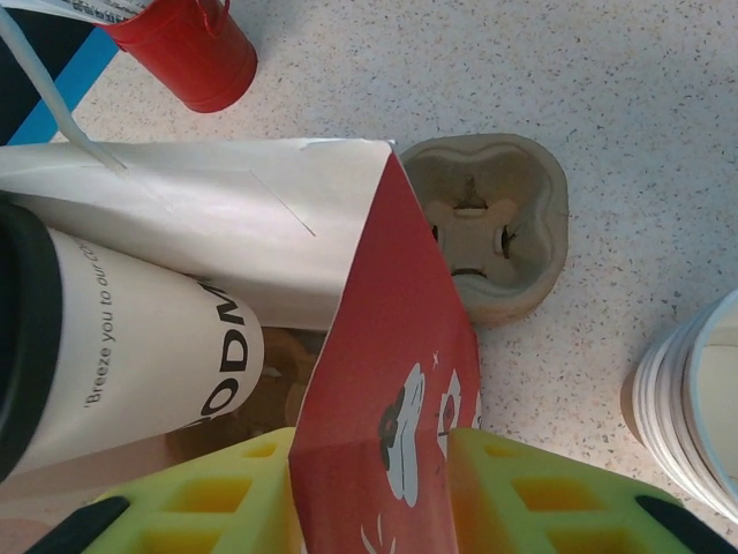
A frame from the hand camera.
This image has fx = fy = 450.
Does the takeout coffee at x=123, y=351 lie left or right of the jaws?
left

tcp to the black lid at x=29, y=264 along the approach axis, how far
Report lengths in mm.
approximately 37 mm

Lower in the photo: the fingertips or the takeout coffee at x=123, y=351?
the fingertips

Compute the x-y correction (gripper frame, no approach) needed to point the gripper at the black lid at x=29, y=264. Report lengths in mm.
left by 90 mm; up by 25 mm

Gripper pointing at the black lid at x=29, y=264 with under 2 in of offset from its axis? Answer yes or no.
no

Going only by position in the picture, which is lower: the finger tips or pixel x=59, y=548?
pixel x=59, y=548

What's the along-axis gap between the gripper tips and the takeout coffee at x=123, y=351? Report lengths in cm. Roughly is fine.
approximately 5 cm

